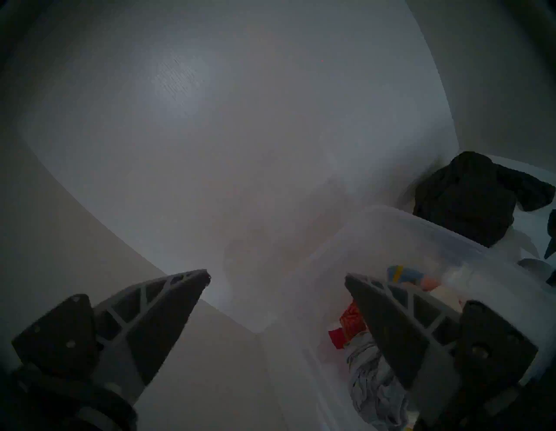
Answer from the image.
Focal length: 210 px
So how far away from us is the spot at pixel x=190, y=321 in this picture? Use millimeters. 434 millimeters.
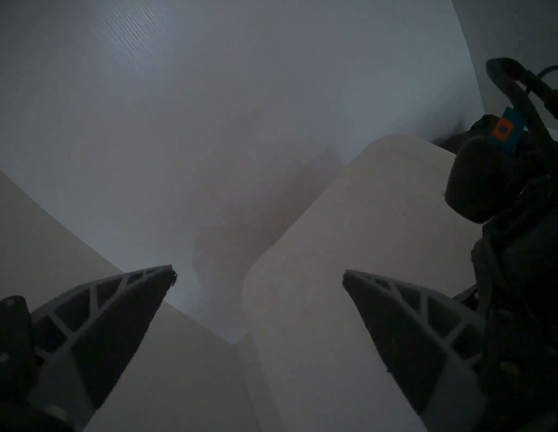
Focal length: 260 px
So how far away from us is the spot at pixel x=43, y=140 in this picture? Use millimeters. 335 millimeters.
